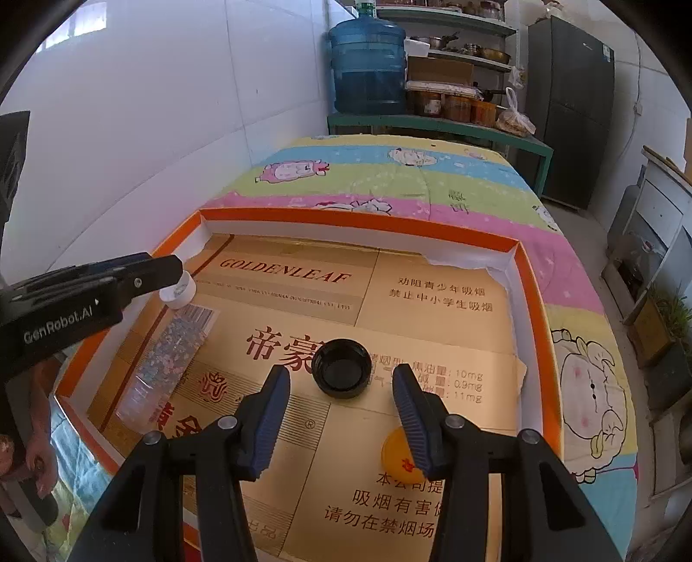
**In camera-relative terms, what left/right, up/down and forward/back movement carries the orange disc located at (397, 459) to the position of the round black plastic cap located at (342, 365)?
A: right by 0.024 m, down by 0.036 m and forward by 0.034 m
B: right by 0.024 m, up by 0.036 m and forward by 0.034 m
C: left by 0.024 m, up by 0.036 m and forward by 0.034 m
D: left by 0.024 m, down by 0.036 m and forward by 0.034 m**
C

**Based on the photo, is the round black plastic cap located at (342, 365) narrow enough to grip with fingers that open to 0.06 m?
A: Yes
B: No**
A

